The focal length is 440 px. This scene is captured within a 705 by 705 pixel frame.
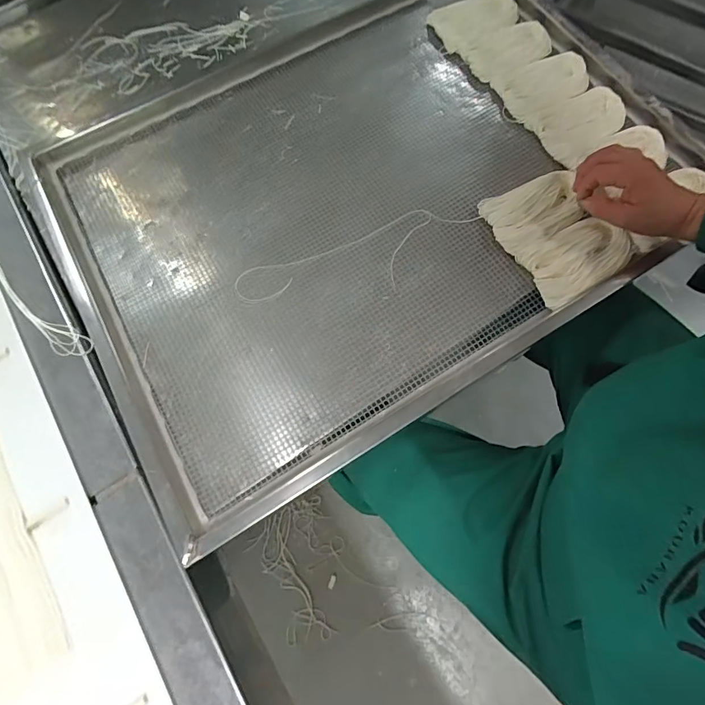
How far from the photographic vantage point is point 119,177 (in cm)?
63.4

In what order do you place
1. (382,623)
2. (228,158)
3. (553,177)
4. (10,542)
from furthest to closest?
(382,623) > (228,158) > (553,177) > (10,542)

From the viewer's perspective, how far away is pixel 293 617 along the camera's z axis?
1.064 metres

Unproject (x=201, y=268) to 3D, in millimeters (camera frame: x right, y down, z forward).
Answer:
(-196, -112, 580)

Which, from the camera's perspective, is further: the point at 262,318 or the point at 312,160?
the point at 312,160

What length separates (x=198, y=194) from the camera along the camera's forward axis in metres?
0.617

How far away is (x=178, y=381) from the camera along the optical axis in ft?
1.794

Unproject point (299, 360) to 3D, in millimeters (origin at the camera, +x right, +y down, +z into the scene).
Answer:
(-62, 8, 535)

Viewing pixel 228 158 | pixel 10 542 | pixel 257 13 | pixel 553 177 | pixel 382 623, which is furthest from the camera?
pixel 382 623

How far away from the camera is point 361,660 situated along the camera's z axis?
103.1cm

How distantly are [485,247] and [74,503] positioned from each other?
1.822 ft

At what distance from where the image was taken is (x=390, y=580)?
108.2cm

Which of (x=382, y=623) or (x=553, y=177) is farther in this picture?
(x=382, y=623)

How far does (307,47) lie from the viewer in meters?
0.727

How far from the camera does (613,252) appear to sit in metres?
0.533

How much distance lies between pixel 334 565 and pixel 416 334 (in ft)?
2.554

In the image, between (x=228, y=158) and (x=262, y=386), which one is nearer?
(x=262, y=386)

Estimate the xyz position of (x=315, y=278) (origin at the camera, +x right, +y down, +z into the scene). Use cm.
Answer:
(-4.6, -9.6, 56.4)

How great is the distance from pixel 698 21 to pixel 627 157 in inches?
44.73

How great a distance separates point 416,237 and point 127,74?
535mm

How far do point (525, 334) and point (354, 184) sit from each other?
31.0cm

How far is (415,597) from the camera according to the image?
3.496ft

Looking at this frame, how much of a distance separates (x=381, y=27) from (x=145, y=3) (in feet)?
1.375
